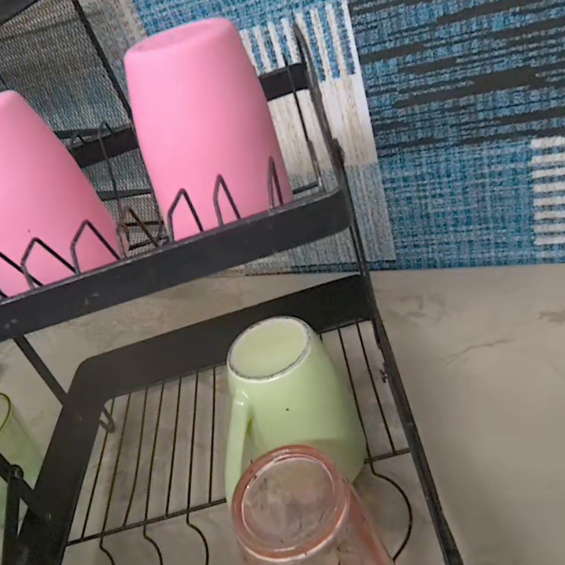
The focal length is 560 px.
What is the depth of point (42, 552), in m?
0.409
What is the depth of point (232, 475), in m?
0.353
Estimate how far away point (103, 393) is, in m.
0.546
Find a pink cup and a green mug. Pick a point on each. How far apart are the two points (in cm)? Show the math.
Pink cup: pixel (201, 111), depth ≈ 27.7 cm
Green mug: pixel (290, 391), depth ≈ 34.3 cm
Gap in the image plane ≈ 14.5 cm
Depth gap = 34.3 − 27.7 = 6.6 cm
Straight-line distance = √(gap in the image plane² + depth gap²) = √(14.5² + 6.6²) = 15.9 cm
